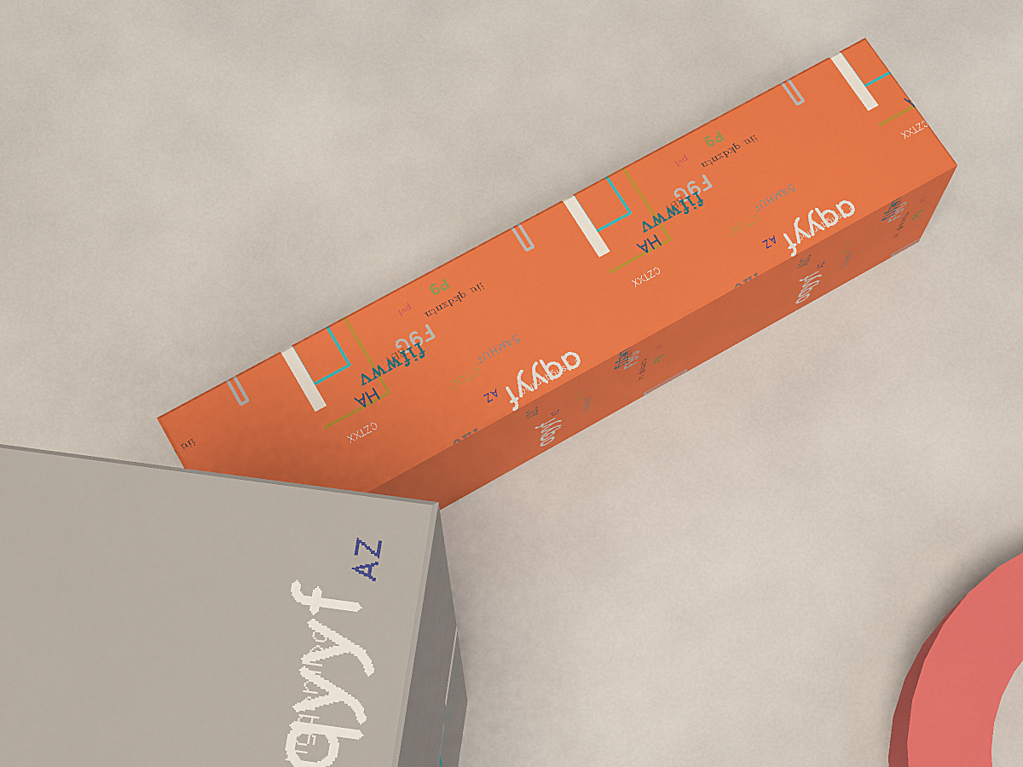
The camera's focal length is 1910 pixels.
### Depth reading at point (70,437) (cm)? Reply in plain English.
Roughly 49.3 cm.

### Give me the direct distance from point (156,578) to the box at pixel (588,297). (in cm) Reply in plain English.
The distance is about 18.4 cm.

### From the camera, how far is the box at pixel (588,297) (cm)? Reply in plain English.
Approximately 45.2 cm.

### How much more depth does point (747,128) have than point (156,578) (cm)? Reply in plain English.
I'd say 17.6 cm.

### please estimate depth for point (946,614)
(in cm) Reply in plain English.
Somewhere near 47.5 cm.

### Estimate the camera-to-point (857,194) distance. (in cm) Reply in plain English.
46.1 cm.

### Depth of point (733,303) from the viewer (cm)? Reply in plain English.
46.5 cm, roughly.

